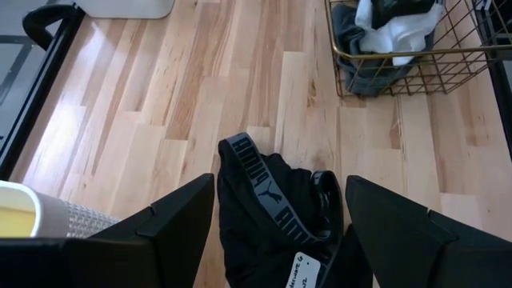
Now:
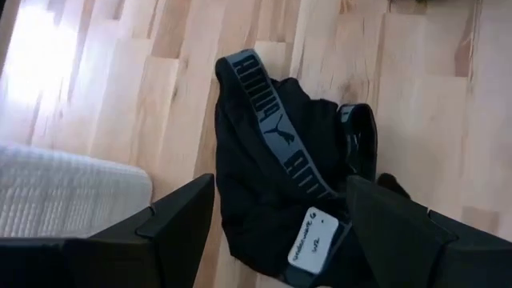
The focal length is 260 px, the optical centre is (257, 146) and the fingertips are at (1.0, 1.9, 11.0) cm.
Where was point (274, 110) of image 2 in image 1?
[265, 177]
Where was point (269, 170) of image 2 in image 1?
[263, 224]
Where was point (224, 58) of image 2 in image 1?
[225, 140]
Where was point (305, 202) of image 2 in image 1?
[293, 248]
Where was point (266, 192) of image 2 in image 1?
[262, 244]
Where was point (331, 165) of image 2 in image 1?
[310, 216]
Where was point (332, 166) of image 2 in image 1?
[311, 217]
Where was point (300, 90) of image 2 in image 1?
[283, 162]
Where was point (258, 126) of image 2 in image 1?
[252, 190]
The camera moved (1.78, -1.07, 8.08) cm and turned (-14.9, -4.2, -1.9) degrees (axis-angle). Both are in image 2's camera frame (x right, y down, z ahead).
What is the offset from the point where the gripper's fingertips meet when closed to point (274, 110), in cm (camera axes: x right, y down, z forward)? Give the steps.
Match in image 1: (265, 177)
Lens distortion: small
Without the rotation = (265, 177) rotated by (14.9, 4.2, 1.9) degrees = (284, 110)
Disparity in x = 284 - 274 = 10 px
Pixels from centre = 284 - 257 = 27 px
Depth = (focal length * move right - pixels from centre * move ahead) / disparity = (260 * 1.78 - 27 * 8.08) / 10 = (462.8 - 218.16) / 10 = 244.64 / 10 = 24.5 cm
Right of the camera = (x - centre x) * depth / focal length = (274 - 257) * 24.5 / 260 = 1.6 cm
Down from the camera = (y - centre y) * depth / focal length = (110 - 146) * 24.5 / 260 = -3.4 cm
Offset = (right, down, depth) - fingertips = (1.6, -3.4, 24.5) - (1.0, 1.9, 11.0) = (0.6, -5.3, 13.5) cm
Is that point where the fingertips would close? no
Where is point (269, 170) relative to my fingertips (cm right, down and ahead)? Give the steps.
Match in image 1: (263, 224)
Lens distortion: small
Without the rotation = (263, 224) rotated by (14.9, 4.2, 1.9) degrees = (280, 155)
Disparity in y = 155 - 170 = -15 px
Pixels from centre = 155 - 146 = 9 px
Depth = (focal length * move down - pixels from centre * move ahead) / disparity = (260 * (-1.07) - 9 * 8.08) / (-15) = (-278.2 - 72.72) / (-15) = -350.92 / (-15) = 23.4 cm
Right of the camera = (x - centre x) * depth / focal length = (269 - 257) * 23.4 / 260 = 1.1 cm
Down from the camera = (y - centre y) * depth / focal length = (170 - 146) * 23.4 / 260 = 2.2 cm
Offset = (right, down, depth) - fingertips = (1.1, 2.2, 23.4) - (1.0, 1.9, 11.0) = (0.1, 0.3, 12.4) cm
Is that point where the fingertips would close? no
